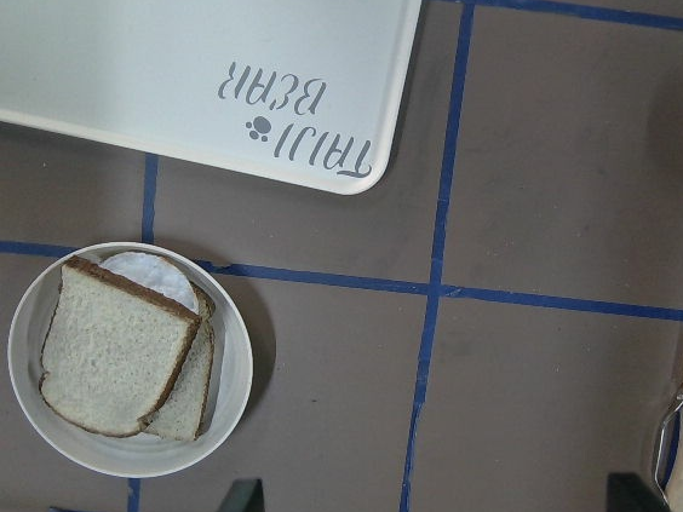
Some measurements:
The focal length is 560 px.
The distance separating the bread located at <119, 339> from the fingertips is 14 inches.
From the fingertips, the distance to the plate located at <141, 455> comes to 16 inches.
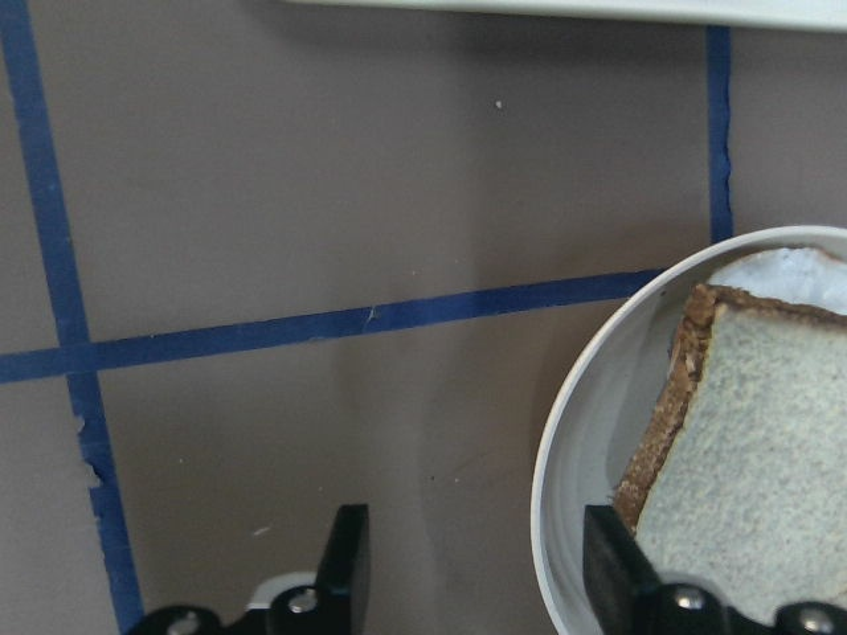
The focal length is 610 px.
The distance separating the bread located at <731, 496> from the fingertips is 4 inches.
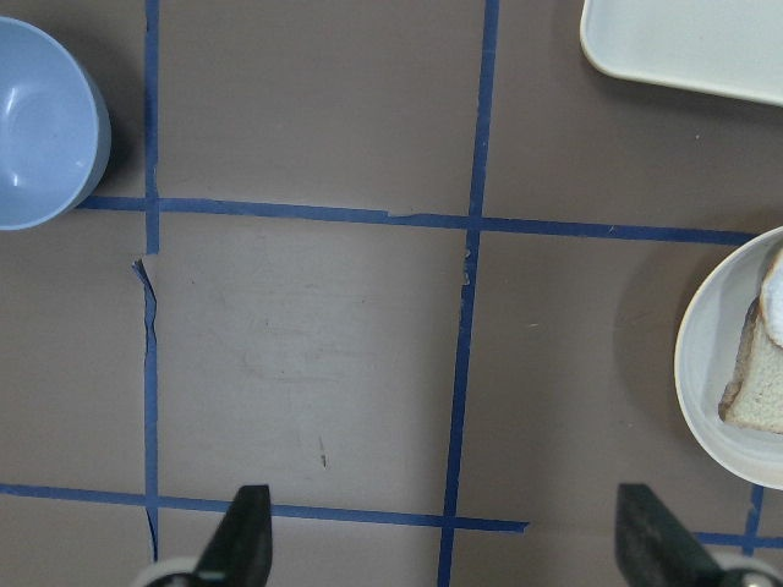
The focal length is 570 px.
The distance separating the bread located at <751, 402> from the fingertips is 14 inches.
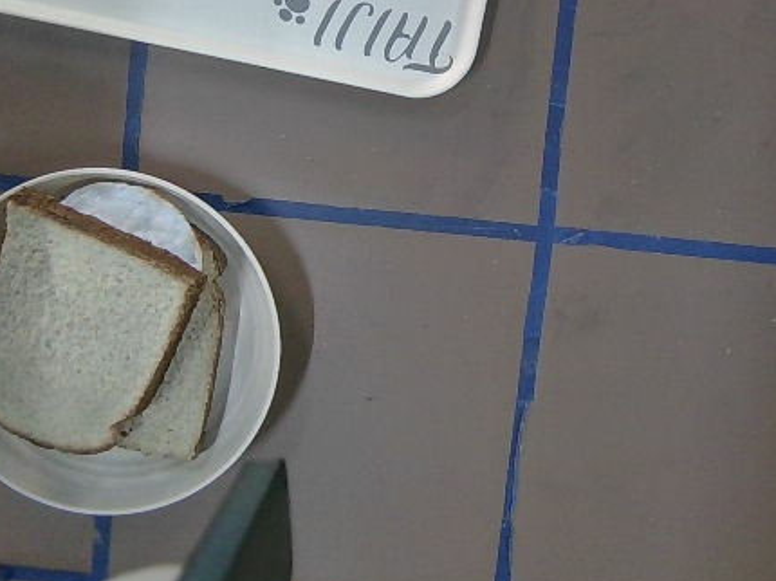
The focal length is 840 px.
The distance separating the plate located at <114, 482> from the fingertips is 17 inches.
